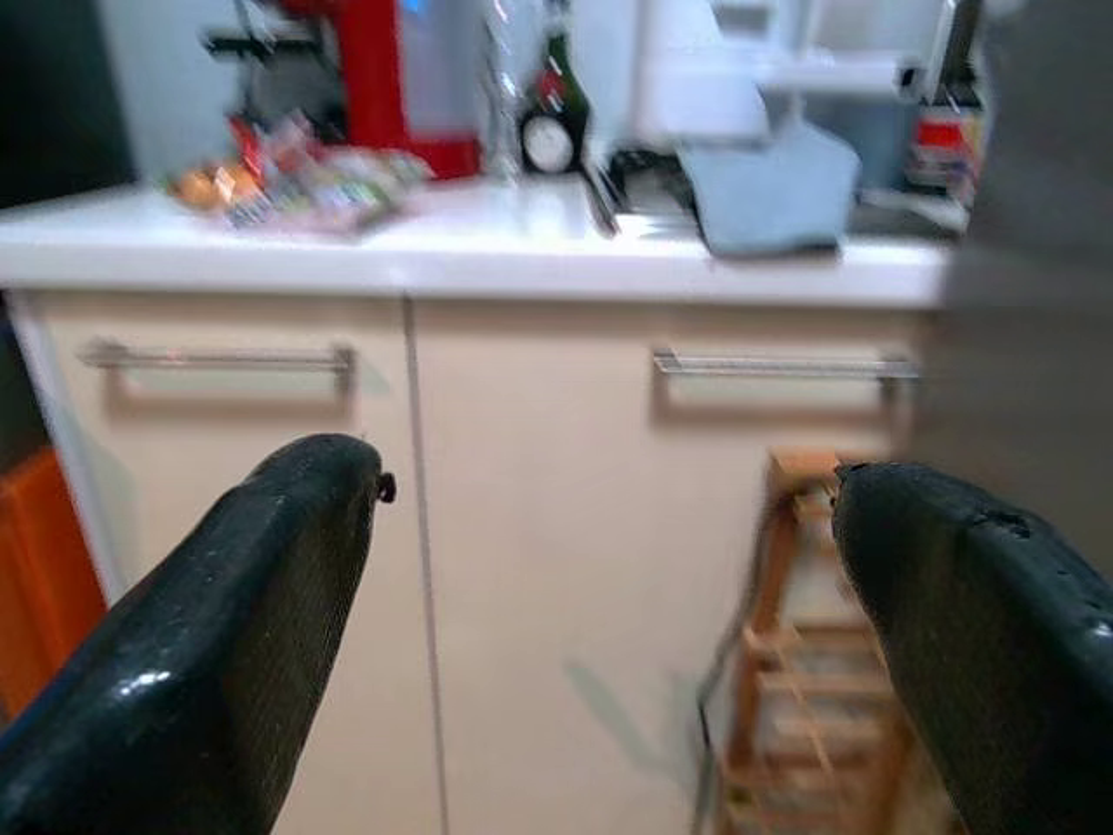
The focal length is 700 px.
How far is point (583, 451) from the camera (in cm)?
56.5
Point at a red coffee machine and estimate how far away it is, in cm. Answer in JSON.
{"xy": [407, 65], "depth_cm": 77.5}
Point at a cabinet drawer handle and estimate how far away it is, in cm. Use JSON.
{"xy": [110, 355], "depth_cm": 53.5}
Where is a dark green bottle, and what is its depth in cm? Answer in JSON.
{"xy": [553, 117], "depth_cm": 88.8}
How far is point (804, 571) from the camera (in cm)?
59.1
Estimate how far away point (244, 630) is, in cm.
6.0
